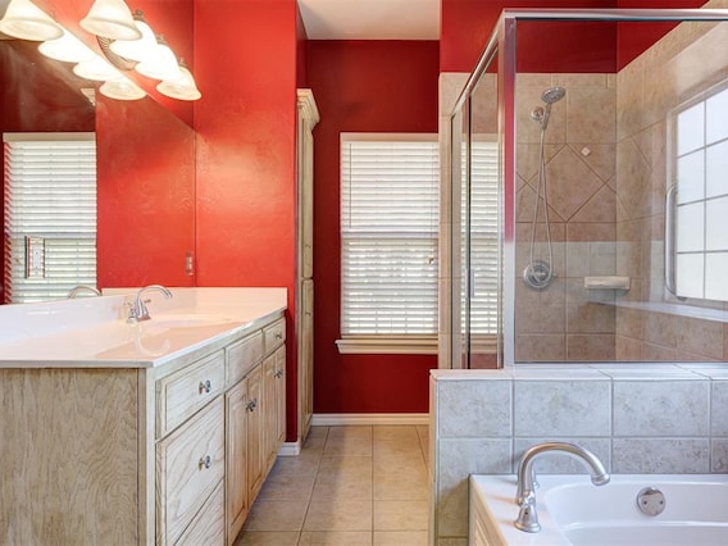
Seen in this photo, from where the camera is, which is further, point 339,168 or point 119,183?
point 339,168

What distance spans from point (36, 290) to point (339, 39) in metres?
2.50

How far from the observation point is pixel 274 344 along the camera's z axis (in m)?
2.37

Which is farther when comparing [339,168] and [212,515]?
[339,168]

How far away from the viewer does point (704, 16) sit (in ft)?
4.93

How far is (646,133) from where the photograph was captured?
87.0 inches

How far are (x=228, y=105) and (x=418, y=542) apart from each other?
2.48 meters

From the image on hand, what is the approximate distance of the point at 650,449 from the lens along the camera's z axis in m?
1.32

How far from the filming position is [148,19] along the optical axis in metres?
2.19

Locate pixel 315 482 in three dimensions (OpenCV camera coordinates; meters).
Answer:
(-0.25, 1.09, 2.30)

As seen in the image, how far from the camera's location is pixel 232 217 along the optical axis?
8.70 ft

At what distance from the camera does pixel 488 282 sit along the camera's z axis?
6.05 ft

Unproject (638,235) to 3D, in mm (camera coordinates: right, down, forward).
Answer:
(1406, -193, 2231)

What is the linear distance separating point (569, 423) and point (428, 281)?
1.86 meters

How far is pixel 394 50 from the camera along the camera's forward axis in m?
3.11

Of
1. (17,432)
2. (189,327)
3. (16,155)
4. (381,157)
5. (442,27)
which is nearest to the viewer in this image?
(17,432)

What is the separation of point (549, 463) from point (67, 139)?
1971mm

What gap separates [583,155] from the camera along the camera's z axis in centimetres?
232

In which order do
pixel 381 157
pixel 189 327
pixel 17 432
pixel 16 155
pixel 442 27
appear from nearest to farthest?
pixel 17 432 → pixel 16 155 → pixel 189 327 → pixel 442 27 → pixel 381 157

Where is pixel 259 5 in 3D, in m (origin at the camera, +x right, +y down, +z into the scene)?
(-0.62, -1.58, 2.64)

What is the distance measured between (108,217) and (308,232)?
1243 millimetres

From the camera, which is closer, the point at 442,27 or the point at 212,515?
the point at 212,515

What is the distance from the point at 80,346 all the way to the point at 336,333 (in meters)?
1.99
